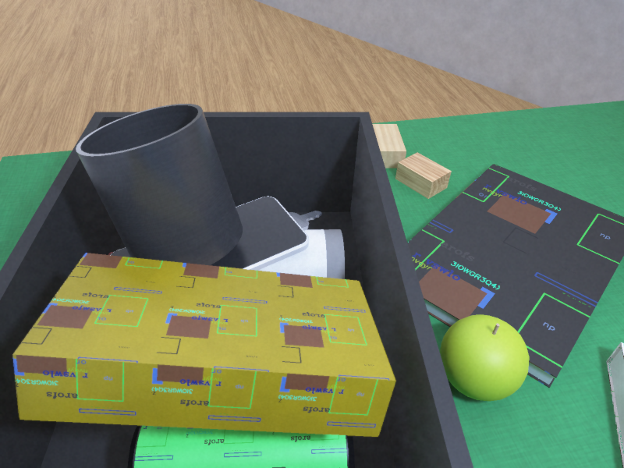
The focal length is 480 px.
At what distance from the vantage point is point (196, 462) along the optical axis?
28.0cm

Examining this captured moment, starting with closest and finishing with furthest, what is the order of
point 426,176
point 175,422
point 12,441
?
point 175,422 < point 12,441 < point 426,176

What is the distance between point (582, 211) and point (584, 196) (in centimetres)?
5.9

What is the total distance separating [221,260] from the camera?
1.214ft

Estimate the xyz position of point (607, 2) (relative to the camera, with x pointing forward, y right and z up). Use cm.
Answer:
(225.1, 138.7, 108.7)

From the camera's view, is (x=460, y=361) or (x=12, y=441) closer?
(x=12, y=441)

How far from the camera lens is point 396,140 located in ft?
2.011

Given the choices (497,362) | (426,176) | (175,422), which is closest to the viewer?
(175,422)

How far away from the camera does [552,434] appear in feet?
1.156

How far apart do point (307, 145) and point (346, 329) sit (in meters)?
0.261

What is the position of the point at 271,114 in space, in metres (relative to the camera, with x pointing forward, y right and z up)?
(0.457, -0.039, 0.114)

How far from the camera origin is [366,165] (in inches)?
16.68

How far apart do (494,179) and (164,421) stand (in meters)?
0.474

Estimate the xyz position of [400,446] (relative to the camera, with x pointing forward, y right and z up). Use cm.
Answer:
(31.3, 5.8, -13.9)

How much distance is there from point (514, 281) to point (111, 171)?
14.00 inches

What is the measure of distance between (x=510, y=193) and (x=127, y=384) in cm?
47.2

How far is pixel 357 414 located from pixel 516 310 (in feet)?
0.807

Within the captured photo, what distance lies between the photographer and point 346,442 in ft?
0.946

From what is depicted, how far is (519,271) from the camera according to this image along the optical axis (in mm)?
456

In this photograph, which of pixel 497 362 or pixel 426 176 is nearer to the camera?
pixel 497 362

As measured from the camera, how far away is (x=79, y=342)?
0.212 metres

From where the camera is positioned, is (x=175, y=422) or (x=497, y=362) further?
(x=497, y=362)

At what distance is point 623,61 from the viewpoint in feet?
7.581
